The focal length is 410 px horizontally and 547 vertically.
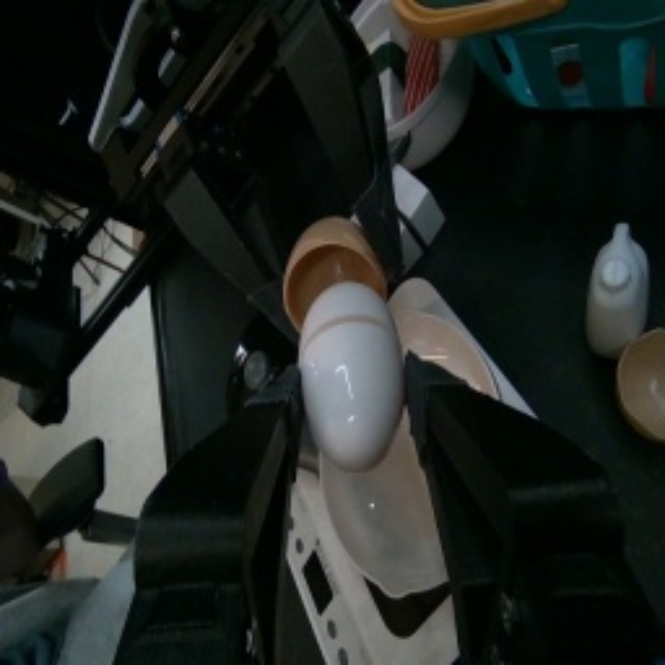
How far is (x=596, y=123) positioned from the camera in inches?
10.34

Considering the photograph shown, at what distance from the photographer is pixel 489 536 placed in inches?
4.20

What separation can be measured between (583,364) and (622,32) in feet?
0.413

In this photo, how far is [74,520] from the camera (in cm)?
62.3

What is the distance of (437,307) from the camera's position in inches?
10.37

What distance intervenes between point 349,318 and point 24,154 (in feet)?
2.104

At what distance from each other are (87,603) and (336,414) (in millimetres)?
695

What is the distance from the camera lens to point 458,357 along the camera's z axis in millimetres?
218

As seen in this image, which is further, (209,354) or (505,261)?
(209,354)

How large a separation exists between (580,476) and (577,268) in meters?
0.206

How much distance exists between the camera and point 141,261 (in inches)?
20.01

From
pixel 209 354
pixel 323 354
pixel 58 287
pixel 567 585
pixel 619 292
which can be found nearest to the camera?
pixel 567 585

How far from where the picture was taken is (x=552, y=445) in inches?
3.27

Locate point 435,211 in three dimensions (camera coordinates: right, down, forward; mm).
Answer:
(73, -65, 295)

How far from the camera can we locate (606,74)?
21.7cm

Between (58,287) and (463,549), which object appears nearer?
(463,549)

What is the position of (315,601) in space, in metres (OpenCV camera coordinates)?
(-0.012, 0.132, 0.265)

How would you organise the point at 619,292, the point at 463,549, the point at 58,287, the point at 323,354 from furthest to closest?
1. the point at 58,287
2. the point at 619,292
3. the point at 323,354
4. the point at 463,549

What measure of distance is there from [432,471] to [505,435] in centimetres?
3.5

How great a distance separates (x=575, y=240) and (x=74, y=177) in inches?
26.13

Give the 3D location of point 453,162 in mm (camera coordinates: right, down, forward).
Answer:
(92, -98, 316)

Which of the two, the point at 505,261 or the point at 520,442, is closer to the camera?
the point at 520,442

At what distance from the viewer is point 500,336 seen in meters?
0.261
